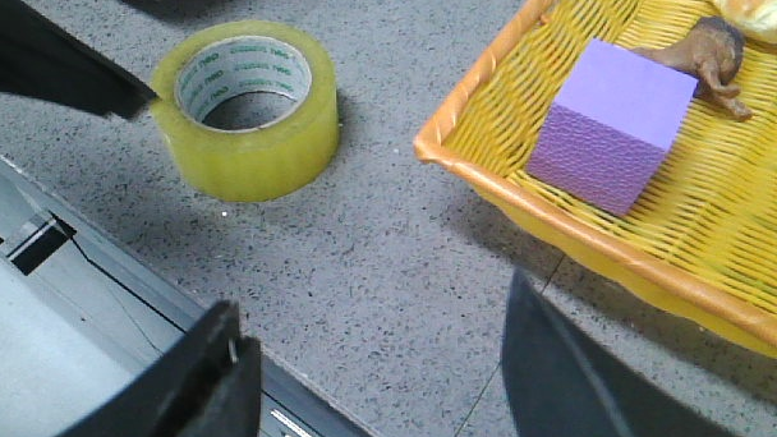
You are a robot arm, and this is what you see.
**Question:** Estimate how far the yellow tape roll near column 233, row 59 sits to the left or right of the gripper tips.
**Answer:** Left by 9.0cm.

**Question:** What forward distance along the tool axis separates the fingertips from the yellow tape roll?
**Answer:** 30.9cm.

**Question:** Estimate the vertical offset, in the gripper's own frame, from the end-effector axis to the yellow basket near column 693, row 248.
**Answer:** Down by 8.8cm.

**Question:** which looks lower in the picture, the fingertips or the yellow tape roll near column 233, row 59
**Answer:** The fingertips.

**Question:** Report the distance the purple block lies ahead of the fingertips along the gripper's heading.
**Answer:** 21.2cm.

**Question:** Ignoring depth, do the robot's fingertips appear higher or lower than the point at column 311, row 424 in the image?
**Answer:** Higher.

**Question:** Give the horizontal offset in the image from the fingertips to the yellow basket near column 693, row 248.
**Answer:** Right by 17.2cm.

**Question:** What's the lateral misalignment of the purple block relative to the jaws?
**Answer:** Right by 12.4cm.

